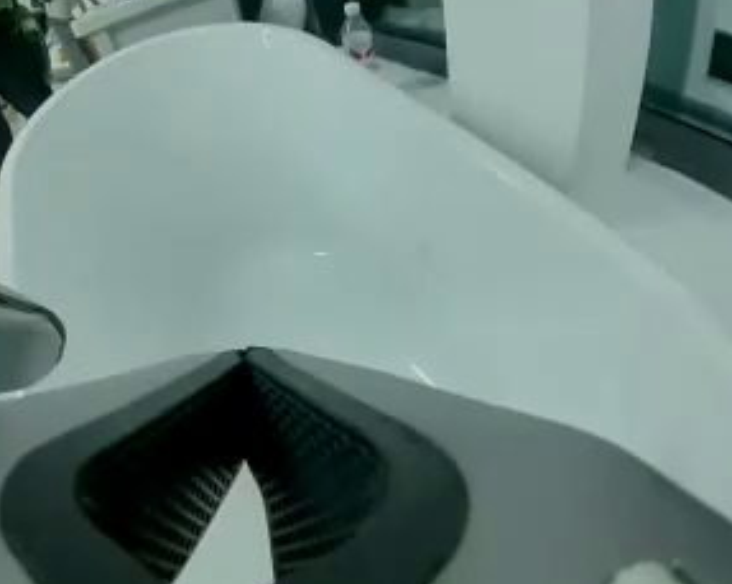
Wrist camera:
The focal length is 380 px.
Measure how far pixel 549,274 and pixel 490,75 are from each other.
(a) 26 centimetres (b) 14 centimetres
a
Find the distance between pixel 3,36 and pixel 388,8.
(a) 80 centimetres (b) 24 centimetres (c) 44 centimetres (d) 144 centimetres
d
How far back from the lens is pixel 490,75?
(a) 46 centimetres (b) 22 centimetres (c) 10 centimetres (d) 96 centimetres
a
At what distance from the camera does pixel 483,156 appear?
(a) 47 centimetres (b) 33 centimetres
a
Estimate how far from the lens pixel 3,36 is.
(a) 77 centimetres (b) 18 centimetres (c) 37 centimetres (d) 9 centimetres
a
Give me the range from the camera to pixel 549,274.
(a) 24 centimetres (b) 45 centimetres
b
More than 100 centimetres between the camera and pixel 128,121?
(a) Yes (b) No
b
